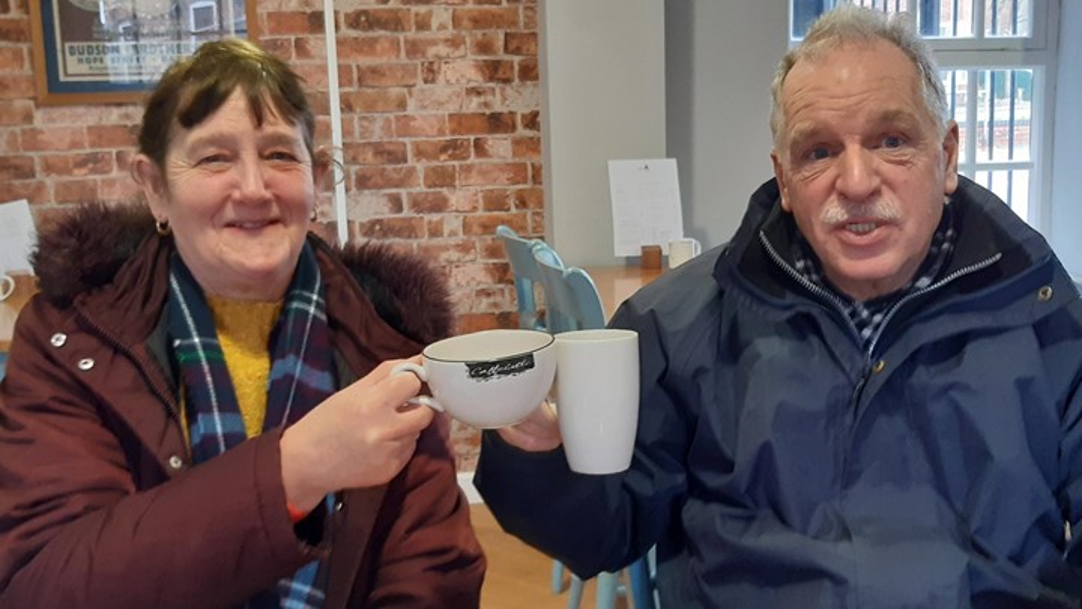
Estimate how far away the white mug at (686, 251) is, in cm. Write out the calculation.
Opposite edges: (668, 262), (701, 246)
Actual size ≈ 10.5 cm
Apparent size = sqrt((701 - 668)^2 + (262 - 246)^2) = 37 px
Focal length ≈ 970 px
Depth = focal length * actual size / apparent size = 970 * 10.5 / 37 = 275.3 cm
